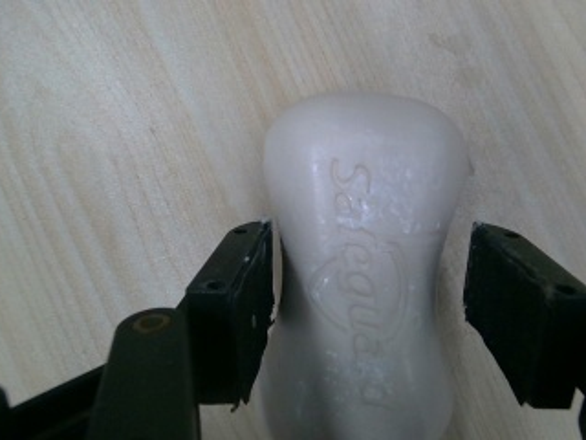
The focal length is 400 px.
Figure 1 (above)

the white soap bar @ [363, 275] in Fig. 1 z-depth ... 7.5 cm.
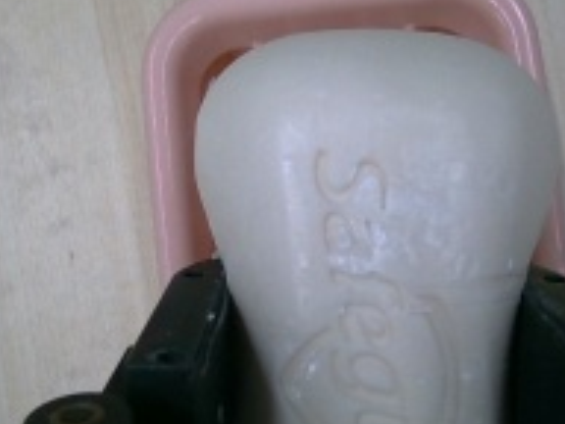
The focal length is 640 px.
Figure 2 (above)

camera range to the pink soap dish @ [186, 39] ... 13.7 cm.
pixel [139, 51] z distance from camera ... 17.3 cm.
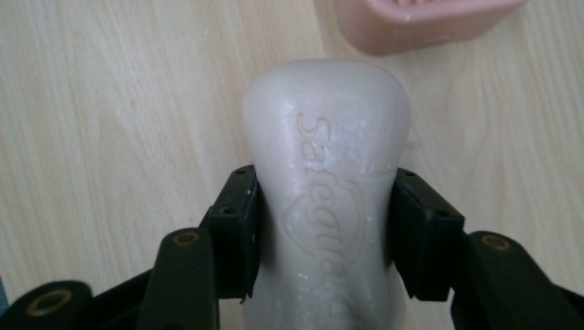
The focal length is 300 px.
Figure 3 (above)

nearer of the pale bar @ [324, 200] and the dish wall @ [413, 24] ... The pale bar.
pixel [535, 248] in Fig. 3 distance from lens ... 16.0 cm.
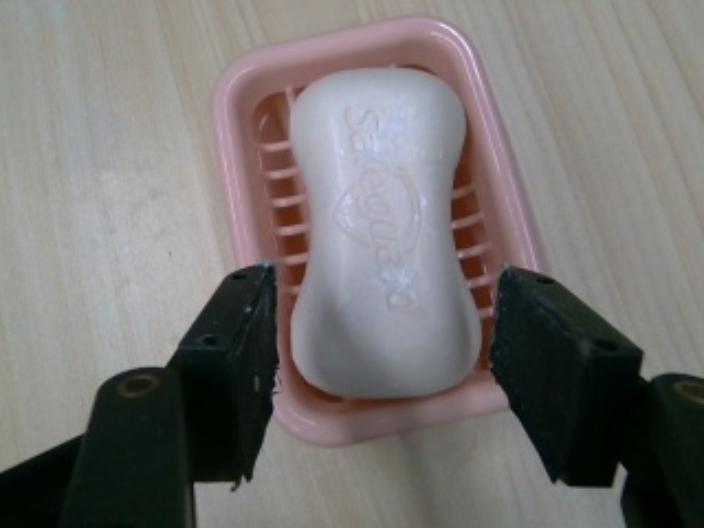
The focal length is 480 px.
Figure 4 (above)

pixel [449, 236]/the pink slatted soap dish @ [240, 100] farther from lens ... The pink slatted soap dish @ [240, 100].
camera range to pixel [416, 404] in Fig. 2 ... 6.6 cm.
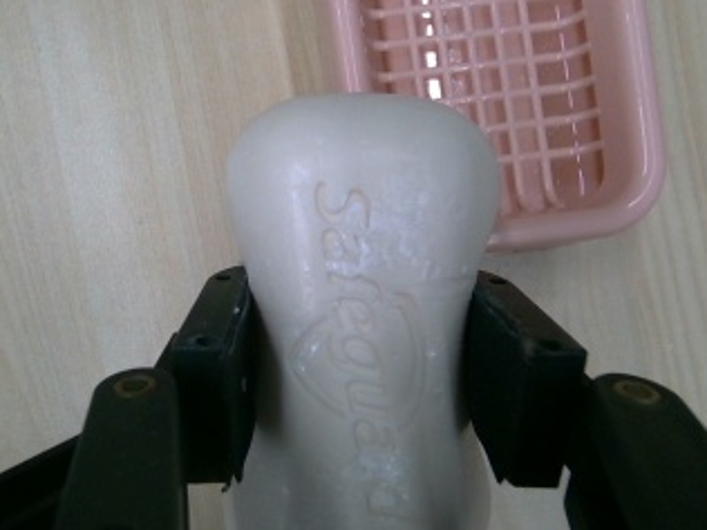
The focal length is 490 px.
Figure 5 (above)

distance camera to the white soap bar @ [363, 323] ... 6.8 cm.
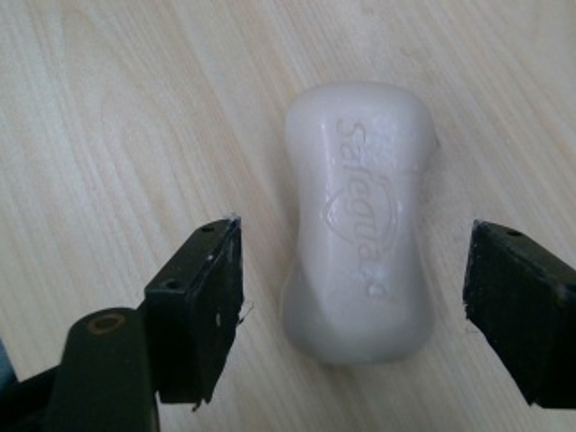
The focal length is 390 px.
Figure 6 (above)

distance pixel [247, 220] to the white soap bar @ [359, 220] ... 4.9 cm.
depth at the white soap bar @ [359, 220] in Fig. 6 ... 11.6 cm.
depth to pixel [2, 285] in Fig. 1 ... 12.5 cm.
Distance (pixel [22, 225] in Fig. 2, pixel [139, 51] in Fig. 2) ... 5.5 cm.
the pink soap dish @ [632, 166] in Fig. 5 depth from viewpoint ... 14.1 cm.
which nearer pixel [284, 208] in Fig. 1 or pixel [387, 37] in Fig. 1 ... Pixel [284, 208] in Fig. 1.
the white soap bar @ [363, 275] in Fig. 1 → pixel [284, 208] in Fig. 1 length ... 2.1 cm.
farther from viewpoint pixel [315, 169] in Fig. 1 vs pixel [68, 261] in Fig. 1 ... Pixel [68, 261] in Fig. 1.
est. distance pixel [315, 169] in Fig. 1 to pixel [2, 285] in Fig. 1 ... 10.6 cm.
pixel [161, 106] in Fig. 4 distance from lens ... 18.1 cm.
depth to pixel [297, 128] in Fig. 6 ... 12.2 cm.
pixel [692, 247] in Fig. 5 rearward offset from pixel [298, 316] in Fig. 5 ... 10.6 cm.
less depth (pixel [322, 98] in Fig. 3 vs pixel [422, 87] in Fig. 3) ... Pixel [322, 98] in Fig. 3.
